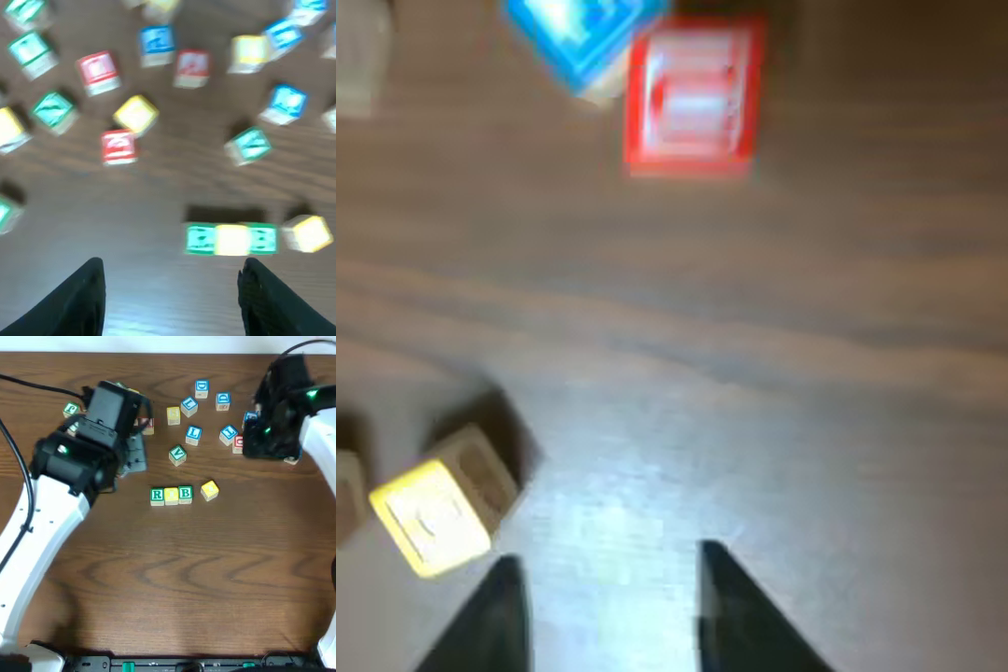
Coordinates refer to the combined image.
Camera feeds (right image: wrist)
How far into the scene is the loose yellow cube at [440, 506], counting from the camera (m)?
0.197 meters

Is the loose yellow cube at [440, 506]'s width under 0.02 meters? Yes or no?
no

